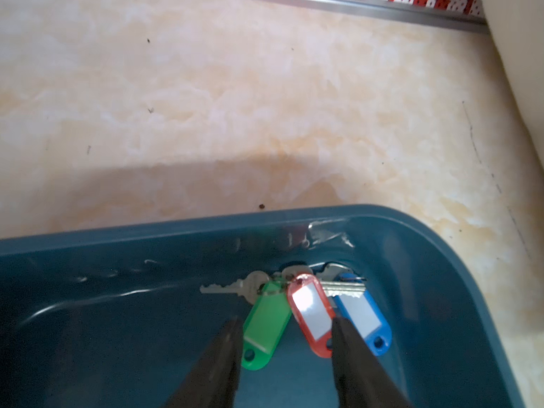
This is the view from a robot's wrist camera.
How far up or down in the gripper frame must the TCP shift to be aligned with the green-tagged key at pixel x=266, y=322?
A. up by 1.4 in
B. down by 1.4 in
B. down by 1.4 in

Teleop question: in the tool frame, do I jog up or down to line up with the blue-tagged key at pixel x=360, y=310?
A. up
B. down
B. down

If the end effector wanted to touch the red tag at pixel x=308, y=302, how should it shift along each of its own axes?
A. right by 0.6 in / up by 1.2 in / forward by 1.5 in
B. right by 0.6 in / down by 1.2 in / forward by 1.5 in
B. right by 0.6 in / down by 1.2 in / forward by 1.5 in

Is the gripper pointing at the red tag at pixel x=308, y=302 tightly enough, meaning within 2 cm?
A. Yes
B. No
B. No

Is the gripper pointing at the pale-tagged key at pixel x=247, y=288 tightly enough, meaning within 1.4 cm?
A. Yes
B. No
B. No

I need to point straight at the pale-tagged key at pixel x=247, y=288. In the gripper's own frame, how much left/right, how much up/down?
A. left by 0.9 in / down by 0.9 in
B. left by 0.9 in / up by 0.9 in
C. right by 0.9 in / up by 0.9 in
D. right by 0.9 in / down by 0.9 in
A. left by 0.9 in / down by 0.9 in

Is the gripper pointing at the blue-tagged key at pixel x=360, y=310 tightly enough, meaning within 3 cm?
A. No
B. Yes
A. No

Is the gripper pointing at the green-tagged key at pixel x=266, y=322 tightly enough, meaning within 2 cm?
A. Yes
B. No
B. No

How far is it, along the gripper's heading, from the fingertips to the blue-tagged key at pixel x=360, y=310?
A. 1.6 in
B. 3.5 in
A. 1.6 in

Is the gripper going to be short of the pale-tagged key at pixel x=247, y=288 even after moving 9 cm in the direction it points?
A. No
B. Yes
A. No

